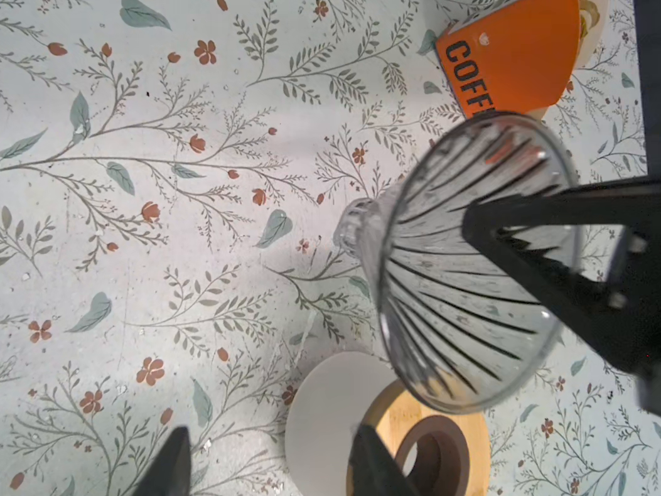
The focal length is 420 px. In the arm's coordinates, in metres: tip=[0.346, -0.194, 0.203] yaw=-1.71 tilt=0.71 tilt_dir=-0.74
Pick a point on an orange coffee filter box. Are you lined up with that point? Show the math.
Orange coffee filter box: pixel (515, 48)
Going straight down, the gripper lands at: (131, 329)
Gap right in the picture ~ 0.278 m
Gap up in the picture ~ 0.197 m
Picture right, in the arm's axes = (cos(yaw), sin(yaw)) = (cos(-1.71), sin(-1.71)) = (-0.139, -0.990)
Picture up, in the arm's axes = (-sin(yaw), cos(yaw)) = (0.990, -0.139)
Move = gap right * picture right + gap up * picture up = 0.278 * (-0.139, -0.990) + 0.197 * (0.990, -0.139) = (0.156, -0.303) m
Goal = tip + move = (0.346, -0.194) + (0.156, -0.303) = (0.502, -0.497) m
Distance to move = sqrt(0.156**2 + (-0.303)**2) = 0.341 m
Lined up (within 0.02 m)? 0.341 >= 0.02, so no
